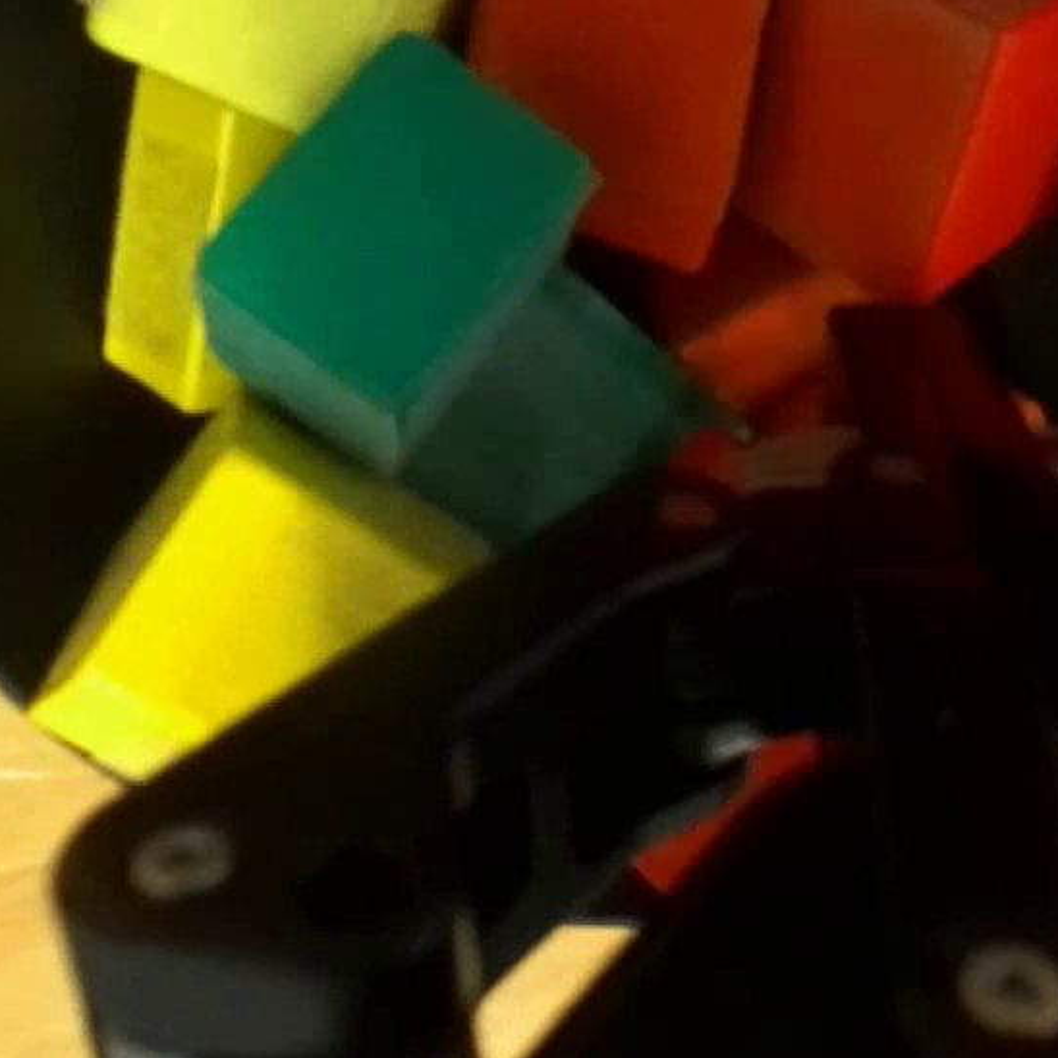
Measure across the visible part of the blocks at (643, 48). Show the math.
Real span ~ 3.3 cm
Endpoints: (468, 13), (756, 71)
Span in the image = sqrt((756 - 468)**2 + (71 - 13)**2) = 294 px
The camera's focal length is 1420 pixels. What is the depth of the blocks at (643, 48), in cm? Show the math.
Depth = focal length * real span / span in the image = 1420 * 3.3 / 294 = 15.9 cm
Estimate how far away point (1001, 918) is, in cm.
7.2
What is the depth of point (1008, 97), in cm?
14.9
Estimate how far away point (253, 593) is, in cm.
13.7
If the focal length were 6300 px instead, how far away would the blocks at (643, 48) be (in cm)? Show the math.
Depth = focal length * real span / span in the image = 6300 * 3.3 / 294 = 70.7 cm
